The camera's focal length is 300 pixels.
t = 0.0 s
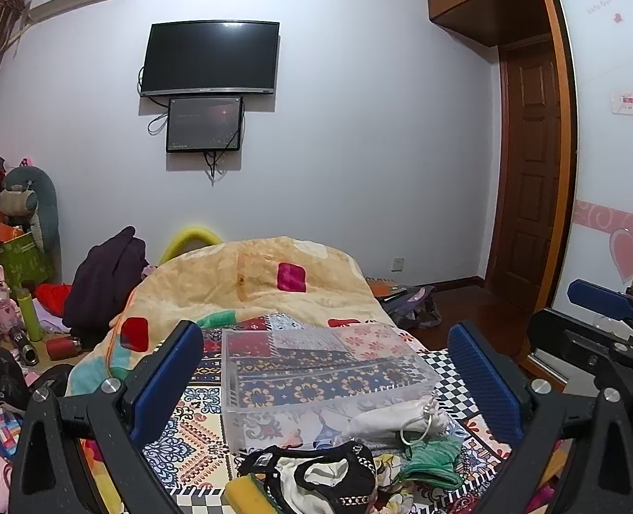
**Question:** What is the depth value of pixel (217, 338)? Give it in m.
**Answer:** 0.51

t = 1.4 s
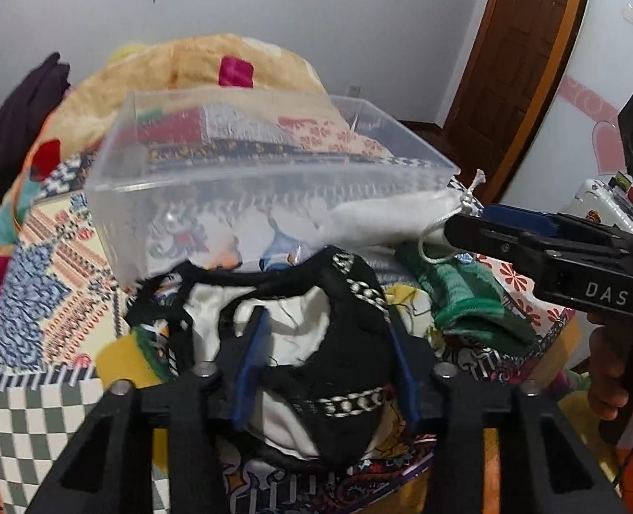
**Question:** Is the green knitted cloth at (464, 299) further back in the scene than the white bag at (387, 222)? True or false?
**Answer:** False.

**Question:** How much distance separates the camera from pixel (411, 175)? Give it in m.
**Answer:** 0.19

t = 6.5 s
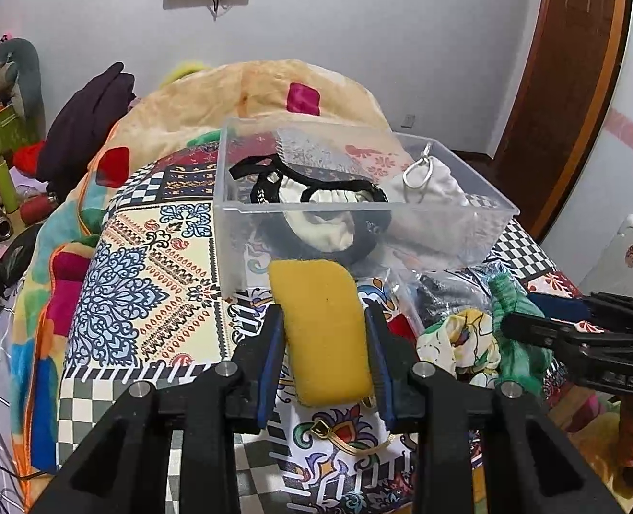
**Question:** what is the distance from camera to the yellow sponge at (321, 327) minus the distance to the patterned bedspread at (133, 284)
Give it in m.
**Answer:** -0.07

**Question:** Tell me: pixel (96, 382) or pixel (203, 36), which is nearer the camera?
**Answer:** pixel (96, 382)

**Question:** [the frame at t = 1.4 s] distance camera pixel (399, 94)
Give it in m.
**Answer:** 1.75

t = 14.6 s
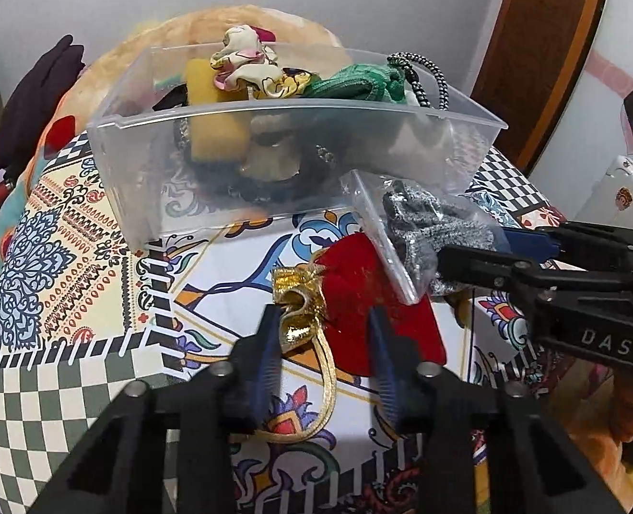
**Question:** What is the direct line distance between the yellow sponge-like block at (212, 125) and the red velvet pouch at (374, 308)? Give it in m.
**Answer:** 0.10

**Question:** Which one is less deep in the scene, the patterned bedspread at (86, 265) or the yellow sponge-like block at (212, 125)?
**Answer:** yellow sponge-like block

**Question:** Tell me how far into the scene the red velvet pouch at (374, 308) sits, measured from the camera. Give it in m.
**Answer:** 0.12

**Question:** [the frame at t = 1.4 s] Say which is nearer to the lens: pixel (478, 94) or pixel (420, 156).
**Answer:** pixel (420, 156)

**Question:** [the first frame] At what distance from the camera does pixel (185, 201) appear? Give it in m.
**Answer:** 1.47

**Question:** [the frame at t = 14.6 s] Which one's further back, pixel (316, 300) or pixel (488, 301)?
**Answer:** pixel (488, 301)

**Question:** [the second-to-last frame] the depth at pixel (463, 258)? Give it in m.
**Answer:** 0.25

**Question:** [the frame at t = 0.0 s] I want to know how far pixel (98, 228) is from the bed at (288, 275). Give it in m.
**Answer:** 1.29

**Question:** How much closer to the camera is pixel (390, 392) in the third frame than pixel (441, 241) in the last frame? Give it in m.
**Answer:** 0.06

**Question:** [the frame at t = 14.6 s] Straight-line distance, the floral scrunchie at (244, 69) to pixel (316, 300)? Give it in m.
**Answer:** 0.11

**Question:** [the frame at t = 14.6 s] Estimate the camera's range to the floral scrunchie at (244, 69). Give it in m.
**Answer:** 0.12

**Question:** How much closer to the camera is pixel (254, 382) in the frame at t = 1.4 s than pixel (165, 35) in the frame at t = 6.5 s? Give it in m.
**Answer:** 0.87

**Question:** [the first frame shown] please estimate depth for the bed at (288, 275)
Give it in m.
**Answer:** 0.84

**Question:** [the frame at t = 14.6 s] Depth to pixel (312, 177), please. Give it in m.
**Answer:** 0.16

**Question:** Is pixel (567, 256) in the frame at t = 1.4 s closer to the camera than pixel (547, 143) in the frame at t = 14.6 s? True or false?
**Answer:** True.

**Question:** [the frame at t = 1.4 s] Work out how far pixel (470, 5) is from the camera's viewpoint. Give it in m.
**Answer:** 1.29

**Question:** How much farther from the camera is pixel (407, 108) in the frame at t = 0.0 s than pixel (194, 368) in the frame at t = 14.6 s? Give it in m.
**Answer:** 1.54

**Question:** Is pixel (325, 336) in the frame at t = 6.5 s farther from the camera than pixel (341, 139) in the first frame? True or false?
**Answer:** False.

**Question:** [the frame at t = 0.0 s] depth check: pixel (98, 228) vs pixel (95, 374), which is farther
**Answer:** pixel (98, 228)

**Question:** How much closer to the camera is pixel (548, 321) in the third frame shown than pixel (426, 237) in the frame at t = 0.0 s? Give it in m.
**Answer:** 1.85

